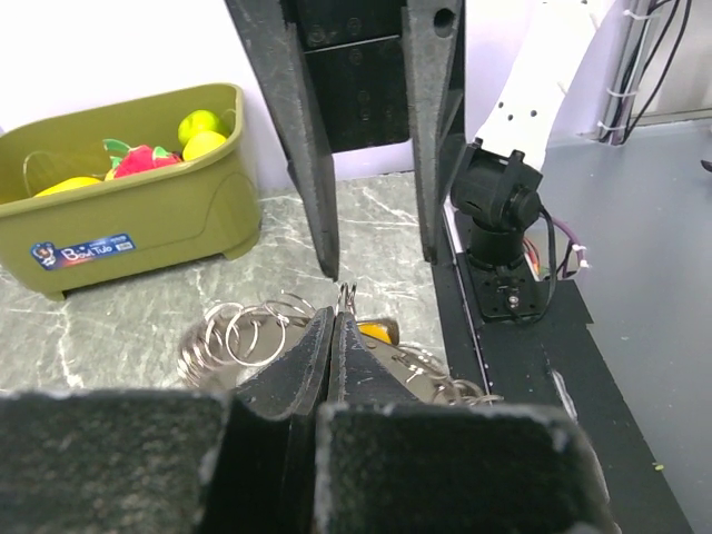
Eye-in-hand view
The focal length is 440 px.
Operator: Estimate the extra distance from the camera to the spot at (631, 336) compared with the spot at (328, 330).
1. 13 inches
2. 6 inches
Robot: 1
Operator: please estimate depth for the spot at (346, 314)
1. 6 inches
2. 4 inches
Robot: 1
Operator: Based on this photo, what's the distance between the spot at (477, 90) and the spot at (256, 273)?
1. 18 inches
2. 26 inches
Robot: 1
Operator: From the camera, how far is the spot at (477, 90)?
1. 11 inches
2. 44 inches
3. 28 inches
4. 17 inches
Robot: 3
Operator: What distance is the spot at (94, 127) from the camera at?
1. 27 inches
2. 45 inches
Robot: 1
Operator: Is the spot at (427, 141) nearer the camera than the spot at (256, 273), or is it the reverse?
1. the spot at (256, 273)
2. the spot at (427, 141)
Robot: 2
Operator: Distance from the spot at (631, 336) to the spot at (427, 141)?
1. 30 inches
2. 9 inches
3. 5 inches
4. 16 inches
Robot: 4
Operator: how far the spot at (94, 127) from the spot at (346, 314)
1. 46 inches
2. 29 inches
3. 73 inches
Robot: 2
